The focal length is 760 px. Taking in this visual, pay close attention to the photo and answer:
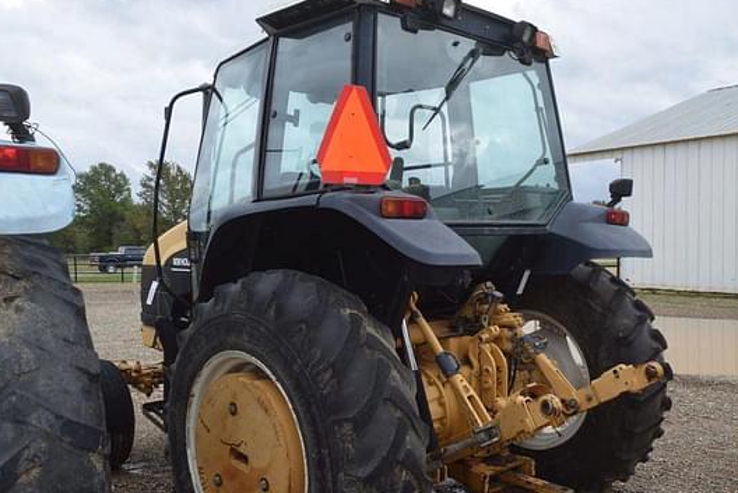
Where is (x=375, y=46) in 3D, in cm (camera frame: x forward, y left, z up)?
(314, -3, 82)

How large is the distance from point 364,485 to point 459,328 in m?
1.21

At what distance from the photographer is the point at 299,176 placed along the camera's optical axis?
3364 millimetres

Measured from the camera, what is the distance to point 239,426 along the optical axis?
9.84 ft

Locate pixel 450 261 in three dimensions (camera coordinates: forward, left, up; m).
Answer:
(2.55, -0.28, -0.05)

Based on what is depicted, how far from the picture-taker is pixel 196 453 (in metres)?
3.24

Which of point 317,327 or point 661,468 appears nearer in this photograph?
point 317,327

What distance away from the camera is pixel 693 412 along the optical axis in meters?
5.93

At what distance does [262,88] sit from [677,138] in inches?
641

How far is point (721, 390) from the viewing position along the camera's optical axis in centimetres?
674

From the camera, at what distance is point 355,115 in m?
2.72

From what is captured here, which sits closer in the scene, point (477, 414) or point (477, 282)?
point (477, 414)

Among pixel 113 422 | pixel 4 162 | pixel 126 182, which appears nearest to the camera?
pixel 4 162

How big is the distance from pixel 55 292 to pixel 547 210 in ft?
8.34

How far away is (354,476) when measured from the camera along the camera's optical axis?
2.50 meters

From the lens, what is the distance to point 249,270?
3440 mm

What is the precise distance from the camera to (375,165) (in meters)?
2.80

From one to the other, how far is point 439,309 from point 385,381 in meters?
1.18

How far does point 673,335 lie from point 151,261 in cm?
772

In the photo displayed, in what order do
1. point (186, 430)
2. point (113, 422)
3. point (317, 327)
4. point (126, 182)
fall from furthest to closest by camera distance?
point (126, 182) > point (113, 422) > point (186, 430) > point (317, 327)

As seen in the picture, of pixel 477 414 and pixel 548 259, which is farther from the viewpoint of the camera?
pixel 548 259

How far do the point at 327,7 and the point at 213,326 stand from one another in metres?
1.43

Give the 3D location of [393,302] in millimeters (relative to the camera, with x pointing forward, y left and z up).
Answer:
(2936, -95, -216)
